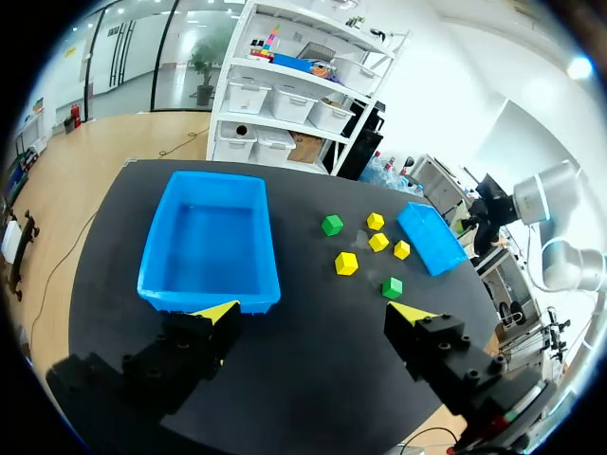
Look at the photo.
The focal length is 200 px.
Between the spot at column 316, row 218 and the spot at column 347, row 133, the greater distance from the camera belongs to the spot at column 347, row 133.
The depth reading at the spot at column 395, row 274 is 42.3 cm.
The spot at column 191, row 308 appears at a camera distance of 19.0 cm.
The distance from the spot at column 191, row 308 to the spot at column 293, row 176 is 41.8 cm.
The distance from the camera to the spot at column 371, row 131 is 162.8 cm.
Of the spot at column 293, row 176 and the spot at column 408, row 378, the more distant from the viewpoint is the spot at column 293, row 176.
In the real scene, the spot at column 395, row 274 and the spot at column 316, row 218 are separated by 22.4 cm, point to point.
